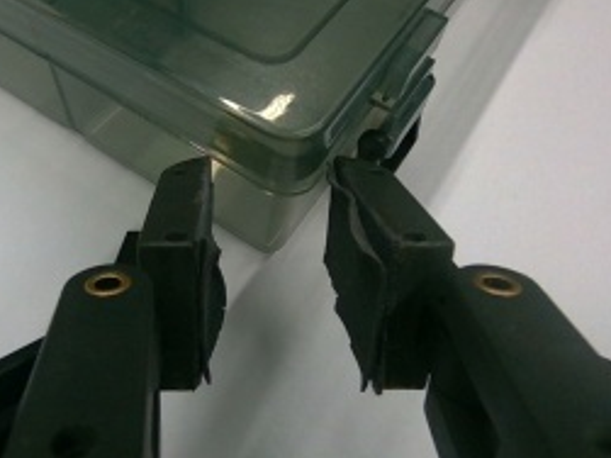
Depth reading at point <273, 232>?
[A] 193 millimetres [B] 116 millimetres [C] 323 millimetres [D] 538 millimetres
B
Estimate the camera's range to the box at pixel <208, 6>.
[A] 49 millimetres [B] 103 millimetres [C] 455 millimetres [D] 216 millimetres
B
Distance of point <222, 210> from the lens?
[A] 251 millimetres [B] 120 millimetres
B
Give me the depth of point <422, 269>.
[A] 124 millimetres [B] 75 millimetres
B
